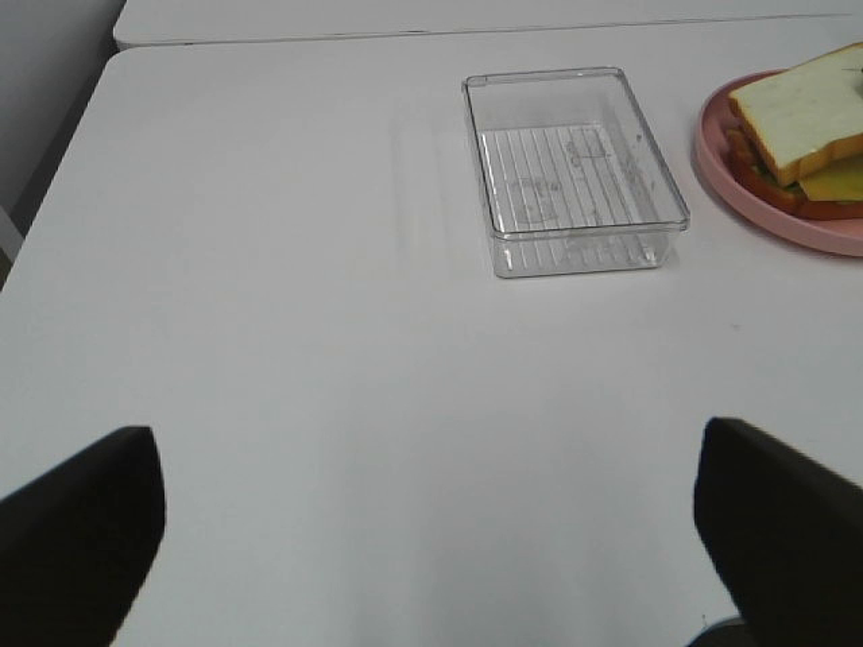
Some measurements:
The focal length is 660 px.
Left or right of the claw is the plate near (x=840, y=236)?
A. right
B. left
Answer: A
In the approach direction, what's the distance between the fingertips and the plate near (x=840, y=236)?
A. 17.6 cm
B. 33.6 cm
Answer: B
